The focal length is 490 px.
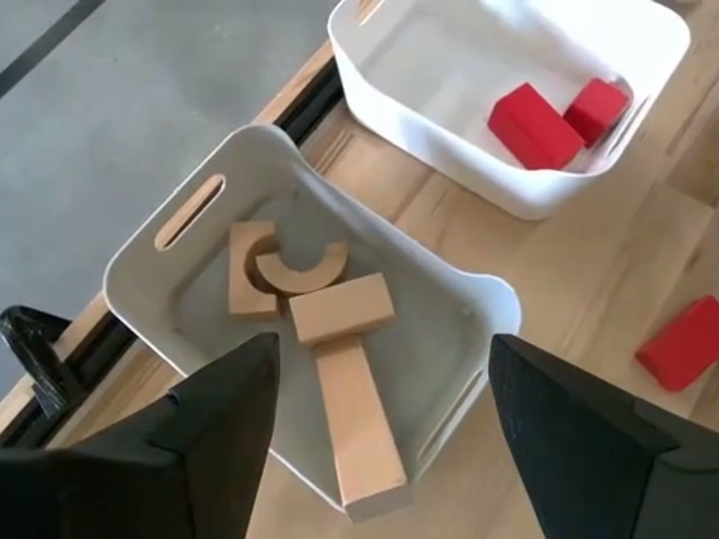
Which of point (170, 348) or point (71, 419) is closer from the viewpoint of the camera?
point (170, 348)

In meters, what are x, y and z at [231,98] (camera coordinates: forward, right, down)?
(1.476, -0.393, -0.524)

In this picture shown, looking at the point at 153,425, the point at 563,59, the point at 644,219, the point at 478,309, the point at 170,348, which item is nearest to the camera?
the point at 153,425

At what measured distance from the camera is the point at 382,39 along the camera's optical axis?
38.6 cm

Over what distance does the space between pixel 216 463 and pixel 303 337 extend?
23.4 cm

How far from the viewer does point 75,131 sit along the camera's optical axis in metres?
1.482

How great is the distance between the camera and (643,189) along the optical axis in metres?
0.356

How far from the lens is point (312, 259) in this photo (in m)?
0.342

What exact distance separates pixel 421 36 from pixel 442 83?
0.048 meters

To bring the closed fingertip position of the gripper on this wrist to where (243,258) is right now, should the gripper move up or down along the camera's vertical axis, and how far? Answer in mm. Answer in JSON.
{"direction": "up", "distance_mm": 27}

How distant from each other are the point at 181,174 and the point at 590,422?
1479mm

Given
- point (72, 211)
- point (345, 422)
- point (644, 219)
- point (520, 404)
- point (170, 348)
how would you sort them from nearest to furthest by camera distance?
1. point (520, 404)
2. point (345, 422)
3. point (170, 348)
4. point (644, 219)
5. point (72, 211)

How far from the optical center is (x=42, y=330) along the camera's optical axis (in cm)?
31.4

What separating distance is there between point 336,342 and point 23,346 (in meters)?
0.196

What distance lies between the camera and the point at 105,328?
31.9cm

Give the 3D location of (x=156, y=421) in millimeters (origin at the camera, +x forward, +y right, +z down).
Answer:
(65, -28, 21)

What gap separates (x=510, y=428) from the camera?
0.097m

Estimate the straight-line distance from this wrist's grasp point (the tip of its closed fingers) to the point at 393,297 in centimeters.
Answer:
22.5

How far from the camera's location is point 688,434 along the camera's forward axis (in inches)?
2.56

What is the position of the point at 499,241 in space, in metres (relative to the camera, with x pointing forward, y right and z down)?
(0.347, 0.099, -0.020)

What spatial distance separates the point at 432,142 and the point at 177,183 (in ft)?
4.024

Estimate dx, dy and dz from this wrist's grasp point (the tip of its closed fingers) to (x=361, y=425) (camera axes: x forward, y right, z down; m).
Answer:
(0.134, -0.007, 0.058)

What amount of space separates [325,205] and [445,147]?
0.295 feet

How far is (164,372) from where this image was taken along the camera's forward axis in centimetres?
32.3

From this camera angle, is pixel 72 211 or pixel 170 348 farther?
pixel 72 211

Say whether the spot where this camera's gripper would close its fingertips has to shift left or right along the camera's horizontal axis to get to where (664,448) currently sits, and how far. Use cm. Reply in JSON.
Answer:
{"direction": "right", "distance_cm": 3.1}

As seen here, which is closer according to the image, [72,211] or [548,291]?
[548,291]
